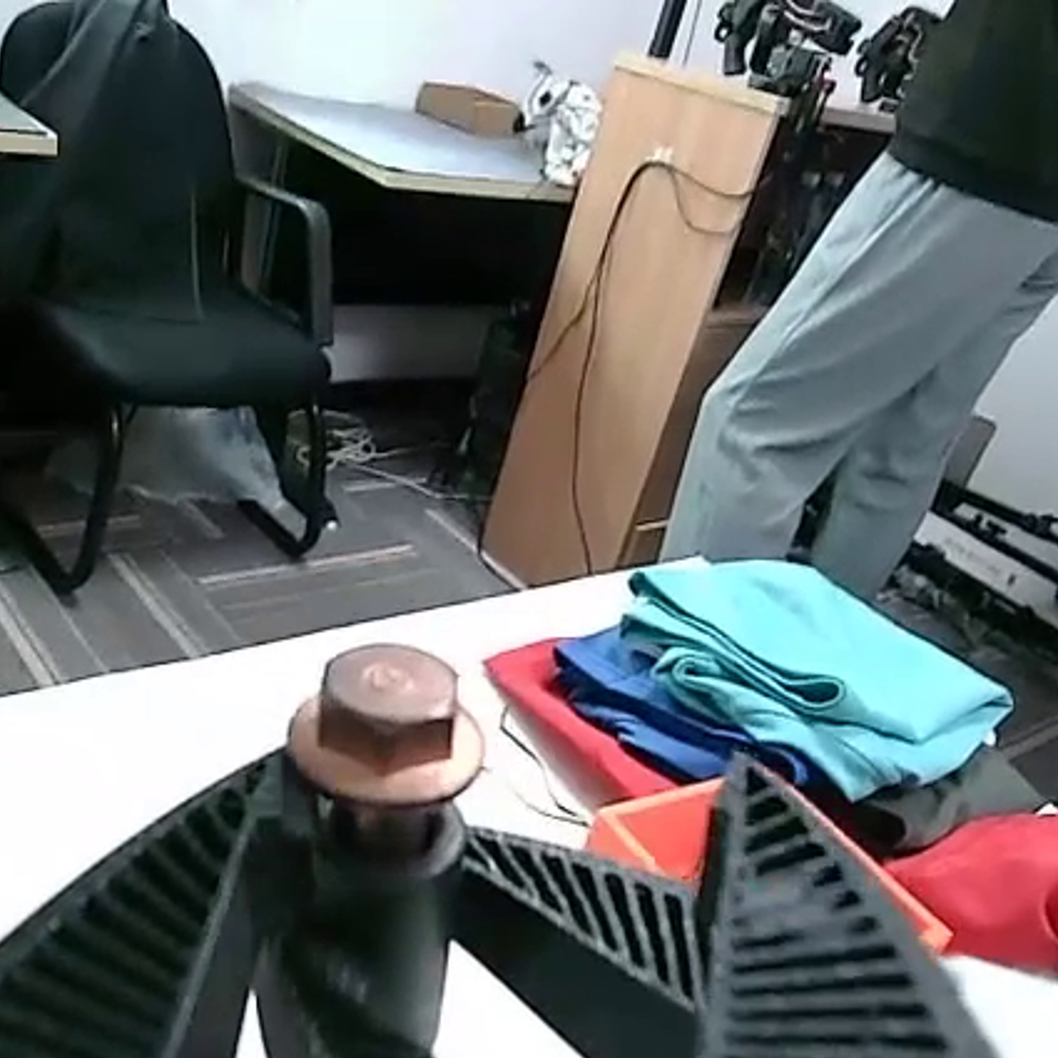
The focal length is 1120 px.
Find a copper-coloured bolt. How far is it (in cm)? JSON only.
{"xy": [384, 740], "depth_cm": 12.1}
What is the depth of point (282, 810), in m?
0.12
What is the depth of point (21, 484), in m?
2.28
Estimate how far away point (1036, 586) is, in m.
2.67
